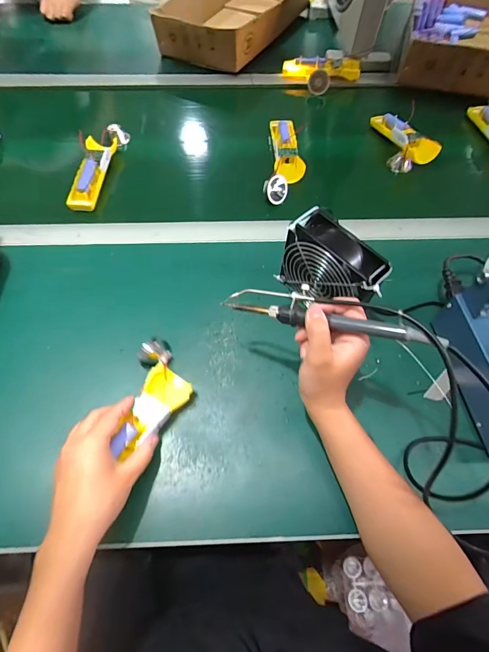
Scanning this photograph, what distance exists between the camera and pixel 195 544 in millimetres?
361

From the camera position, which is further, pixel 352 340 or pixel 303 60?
pixel 303 60

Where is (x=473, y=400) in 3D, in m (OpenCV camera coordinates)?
(0.265, 0.086, 0.402)

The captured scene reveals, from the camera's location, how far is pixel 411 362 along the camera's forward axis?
446 mm

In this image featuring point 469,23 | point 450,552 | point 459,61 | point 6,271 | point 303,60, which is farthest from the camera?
point 469,23

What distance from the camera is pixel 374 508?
32.7 cm

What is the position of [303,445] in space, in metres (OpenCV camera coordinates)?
(0.068, 0.136, 0.395)

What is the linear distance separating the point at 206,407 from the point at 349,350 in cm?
19.1

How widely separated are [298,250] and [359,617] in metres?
0.883

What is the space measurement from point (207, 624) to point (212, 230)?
50.4cm

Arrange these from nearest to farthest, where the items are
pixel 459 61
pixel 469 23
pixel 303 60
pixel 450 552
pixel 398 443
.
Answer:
pixel 450 552 < pixel 398 443 < pixel 459 61 < pixel 303 60 < pixel 469 23

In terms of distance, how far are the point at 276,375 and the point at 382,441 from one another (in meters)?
0.144

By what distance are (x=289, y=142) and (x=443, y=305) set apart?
1.270 feet

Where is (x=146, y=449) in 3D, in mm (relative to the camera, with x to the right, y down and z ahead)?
(-105, 132, 372)

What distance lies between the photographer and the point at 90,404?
17.98 inches

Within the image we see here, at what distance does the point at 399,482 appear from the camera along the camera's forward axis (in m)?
0.331

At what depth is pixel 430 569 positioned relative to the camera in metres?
0.299

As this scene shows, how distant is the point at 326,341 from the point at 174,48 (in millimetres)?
785

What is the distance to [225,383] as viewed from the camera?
43.8cm

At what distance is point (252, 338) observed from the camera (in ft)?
1.530

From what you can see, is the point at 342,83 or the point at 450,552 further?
the point at 342,83

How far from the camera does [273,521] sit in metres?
0.368

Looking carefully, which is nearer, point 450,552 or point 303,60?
point 450,552
